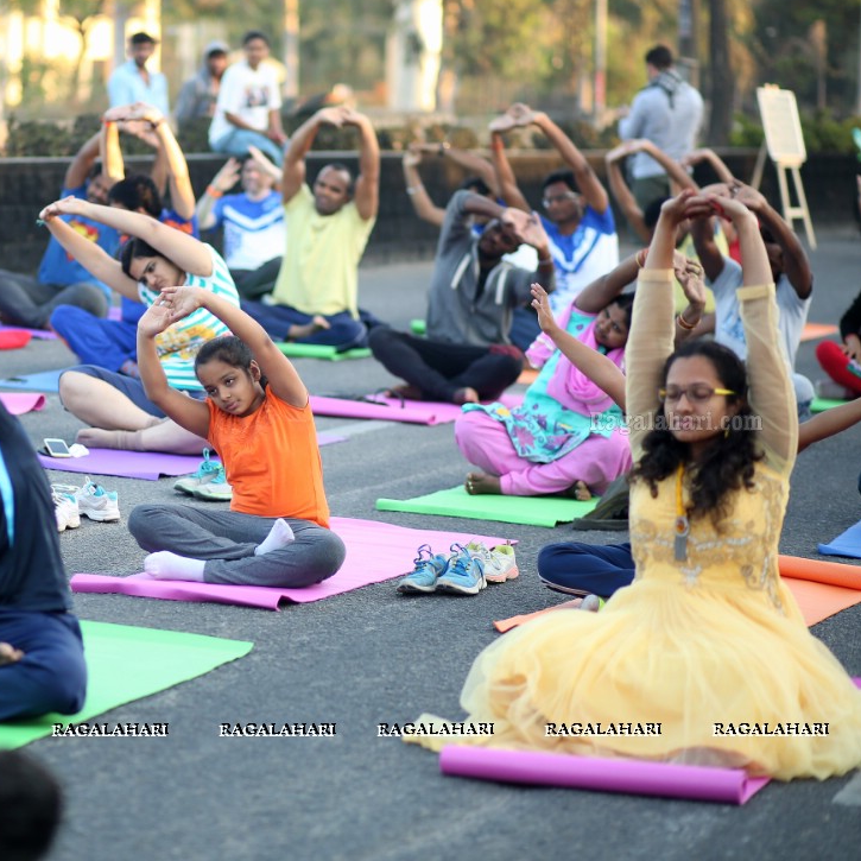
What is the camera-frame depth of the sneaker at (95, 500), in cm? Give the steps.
Edges: (74, 495), (117, 495)
Physical size across the view ~ 17.9 cm
Size in the image = 117 - 74 = 43 px
Focal length ~ 1800 px
Depth = focal length * physical size / size in the image = 1800 * 17.9 / 43 = 749.3 cm
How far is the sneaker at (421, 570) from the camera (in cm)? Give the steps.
Edges: (429, 545), (402, 593)
Physical size across the view ~ 19.6 cm
Size in the image = sqrt((429 - 402)**2 + (593 - 545)**2) = 55 px
Depth = focal length * physical size / size in the image = 1800 * 19.6 / 55 = 641.5 cm
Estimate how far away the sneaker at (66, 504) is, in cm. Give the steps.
Edges: (61, 484), (65, 531)
Physical size across the view ~ 19.3 cm
Size in the image = sqrt((65 - 61)**2 + (531 - 484)**2) = 47 px
Depth = focal length * physical size / size in the image = 1800 * 19.3 / 47 = 739.1 cm
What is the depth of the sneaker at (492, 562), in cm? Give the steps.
Edges: (467, 549), (514, 549)
Physical size across the view ~ 17.3 cm
Size in the image = 514 - 467 = 47 px
Depth = focal length * physical size / size in the image = 1800 * 17.3 / 47 = 662.6 cm
